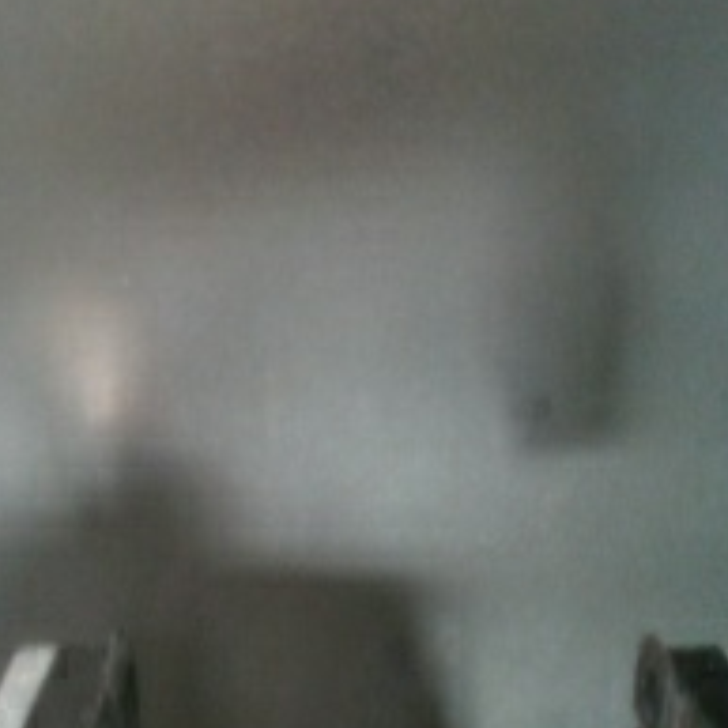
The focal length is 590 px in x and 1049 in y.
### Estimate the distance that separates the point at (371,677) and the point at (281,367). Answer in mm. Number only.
38

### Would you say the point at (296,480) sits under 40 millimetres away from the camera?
no

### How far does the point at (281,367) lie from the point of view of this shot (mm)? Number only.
88

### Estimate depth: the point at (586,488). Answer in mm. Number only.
101

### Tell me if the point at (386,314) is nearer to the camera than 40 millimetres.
no

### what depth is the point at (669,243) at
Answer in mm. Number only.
92

